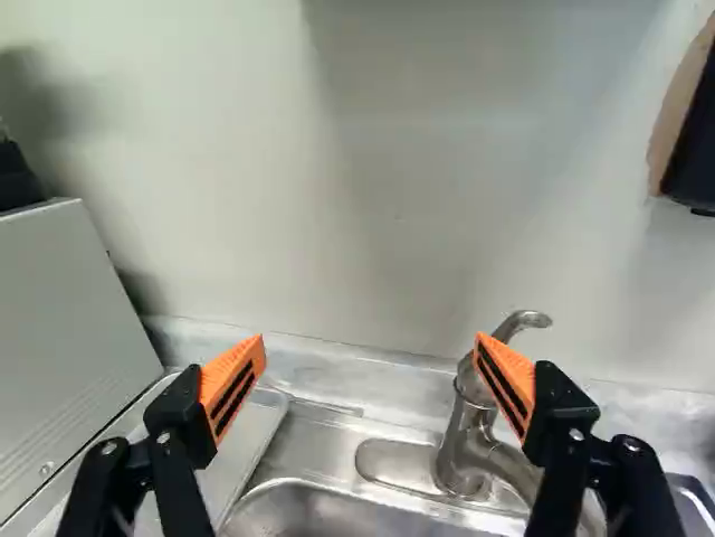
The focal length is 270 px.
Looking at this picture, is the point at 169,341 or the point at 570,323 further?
the point at 169,341

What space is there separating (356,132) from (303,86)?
70mm

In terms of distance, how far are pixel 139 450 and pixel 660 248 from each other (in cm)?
44.3

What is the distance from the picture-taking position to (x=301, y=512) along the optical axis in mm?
349

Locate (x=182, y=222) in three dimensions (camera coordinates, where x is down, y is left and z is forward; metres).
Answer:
(-0.082, 0.264, 0.379)

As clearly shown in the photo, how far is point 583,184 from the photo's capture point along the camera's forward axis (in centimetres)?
26.0

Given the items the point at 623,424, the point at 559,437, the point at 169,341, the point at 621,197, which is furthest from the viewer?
the point at 169,341

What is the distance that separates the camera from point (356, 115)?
0.274m

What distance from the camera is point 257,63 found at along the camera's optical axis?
0.270m

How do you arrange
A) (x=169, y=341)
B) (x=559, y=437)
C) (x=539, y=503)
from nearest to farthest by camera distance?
(x=539, y=503) → (x=559, y=437) → (x=169, y=341)

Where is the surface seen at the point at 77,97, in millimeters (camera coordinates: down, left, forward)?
(-234, 373, 326)

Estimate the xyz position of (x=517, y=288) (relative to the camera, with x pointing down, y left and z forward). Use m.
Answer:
(0.010, -0.182, 0.323)

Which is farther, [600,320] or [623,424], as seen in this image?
[623,424]

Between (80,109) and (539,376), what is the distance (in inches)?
22.30

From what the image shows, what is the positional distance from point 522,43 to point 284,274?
358mm

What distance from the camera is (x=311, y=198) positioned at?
1.063ft

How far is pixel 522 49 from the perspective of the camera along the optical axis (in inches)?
8.83

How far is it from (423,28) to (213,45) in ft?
0.700

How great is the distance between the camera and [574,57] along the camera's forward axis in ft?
0.719

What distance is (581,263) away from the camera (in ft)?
0.967

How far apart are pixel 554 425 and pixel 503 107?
264mm

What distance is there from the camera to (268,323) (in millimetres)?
436

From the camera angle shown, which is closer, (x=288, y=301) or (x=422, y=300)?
(x=422, y=300)
